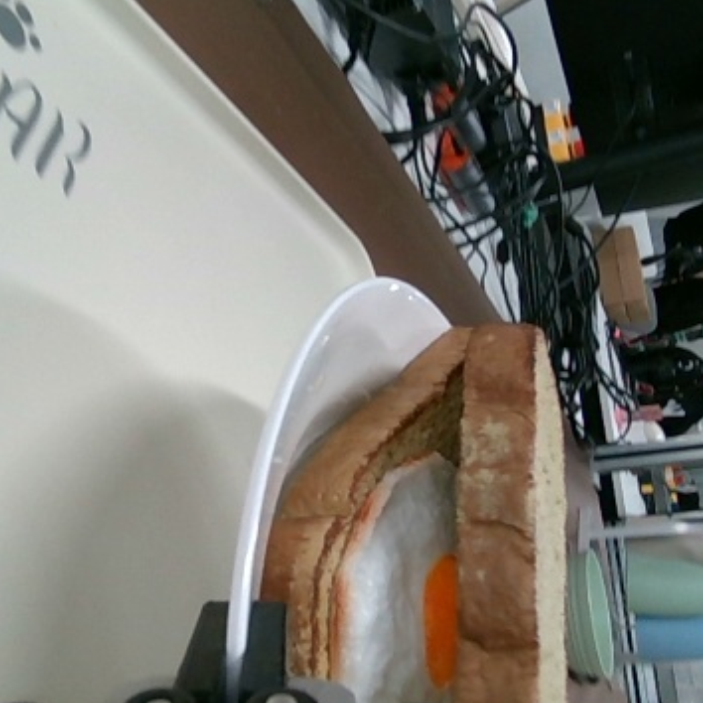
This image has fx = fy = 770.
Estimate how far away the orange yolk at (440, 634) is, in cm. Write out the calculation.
Physical size ≈ 3.3 cm
Opposite edges: (440, 557), (440, 688)
Size in the image = 688 − 557 = 131 px
Depth = focal length × physical size ÷ size in the image = 770 × 3.3 ÷ 131 = 19.4 cm
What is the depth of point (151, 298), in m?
0.273
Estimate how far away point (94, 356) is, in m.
0.241
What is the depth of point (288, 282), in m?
0.376
